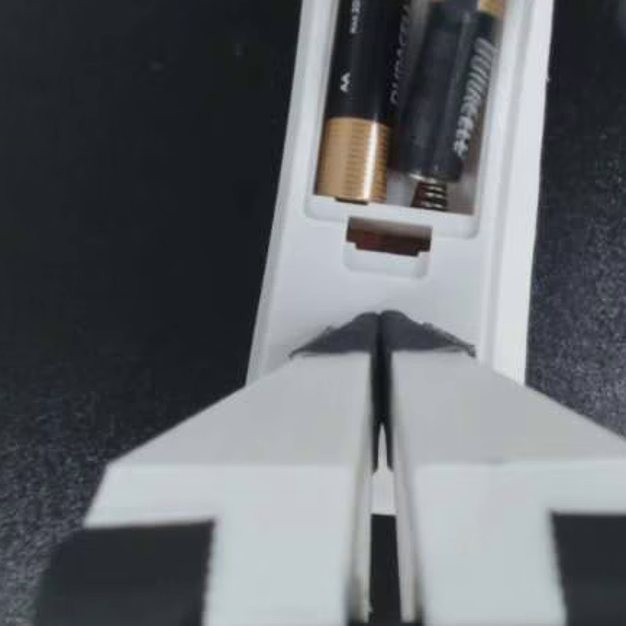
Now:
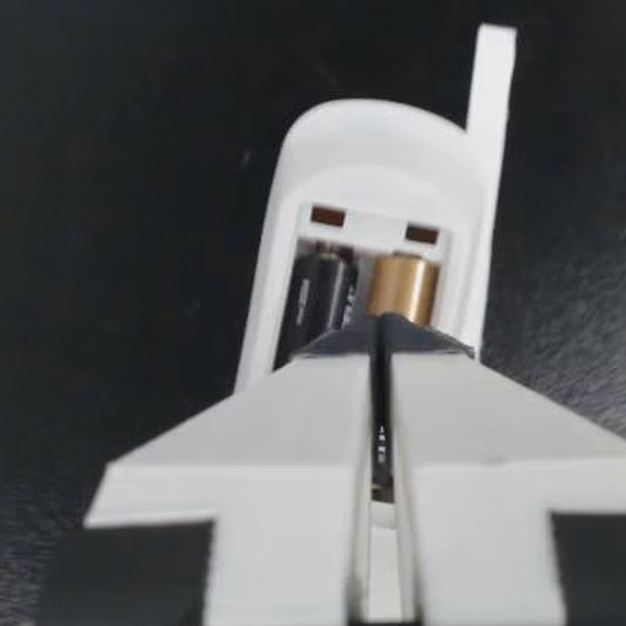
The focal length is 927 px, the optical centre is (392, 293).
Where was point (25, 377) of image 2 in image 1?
[65, 132]
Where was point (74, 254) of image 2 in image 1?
[109, 0]
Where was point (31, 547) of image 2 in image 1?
[80, 308]
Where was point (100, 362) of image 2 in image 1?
[142, 115]
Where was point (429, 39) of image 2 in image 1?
out of view
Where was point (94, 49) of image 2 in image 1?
out of view
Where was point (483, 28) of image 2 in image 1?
out of view
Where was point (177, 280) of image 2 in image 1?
[219, 24]
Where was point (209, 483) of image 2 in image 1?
on the gripper
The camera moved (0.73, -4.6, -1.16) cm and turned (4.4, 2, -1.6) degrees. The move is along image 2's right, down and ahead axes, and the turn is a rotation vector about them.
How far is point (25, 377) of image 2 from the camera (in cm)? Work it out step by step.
Match in image 1: (65, 132)
Lens distortion: small
Corrected for the turn = (65, 132) rotated by (-4.4, -2, 1.6) degrees = (36, 193)
Parallax in y = 193 − 377 = -184 px
Pixels from centre = 193 − 293 = -100 px
Depth = (focal length × move down − pixels from centre × move ahead) ÷ parallax = (927 × (-4.6) − (-100) × (-1.16)) ÷ (-184) = (-4264.2 − 116) ÷ (-184) = -4380.2 ÷ (-184) = 23.8 cm
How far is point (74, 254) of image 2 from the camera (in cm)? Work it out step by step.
Match in image 1: (109, 0)
Lens distortion: small
Corrected for the turn = (109, 0) rotated by (-4.4, -2, 1.6) degrees = (87, 66)
Parallax in y = 66 − 254 = -188 px
Pixels from centre = 66 − 293 = -227 px
Depth = (focal length × move down − pixels from centre × move ahead) ÷ parallax = (927 × (-4.6) − (-227) × (-1.16)) ÷ (-188) = (-4264.2 − 263.32) ÷ (-188) = -4527.52 ÷ (-188) = 24.1 cm
